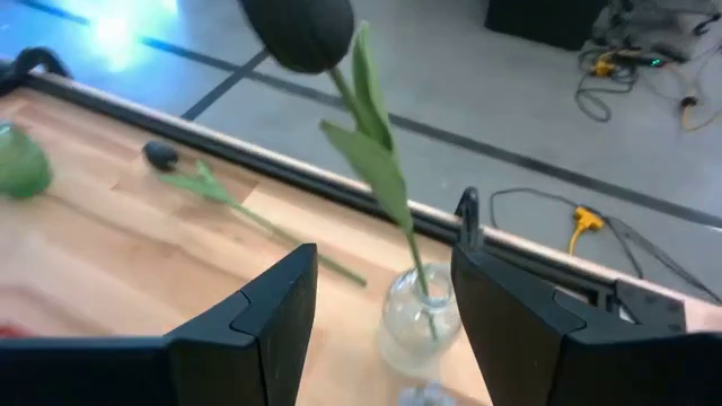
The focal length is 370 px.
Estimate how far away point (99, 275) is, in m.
0.382
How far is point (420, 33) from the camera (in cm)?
227.9
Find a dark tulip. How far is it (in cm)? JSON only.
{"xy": [301, 37], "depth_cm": 12.6}
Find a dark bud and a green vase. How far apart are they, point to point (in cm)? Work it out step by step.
Dark bud: pixel (161, 153), depth ≈ 45.1 cm
Green vase: pixel (26, 174), depth ≈ 42.0 cm
Gap across the image ≈ 14.4 cm
Depth gap = 45.1 - 42.0 = 3.1 cm
Distance = sqrt(gap across the image^2 + depth gap^2) = sqrt(14.4^2 + 3.1^2) = 14.7 cm
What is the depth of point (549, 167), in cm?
161.9
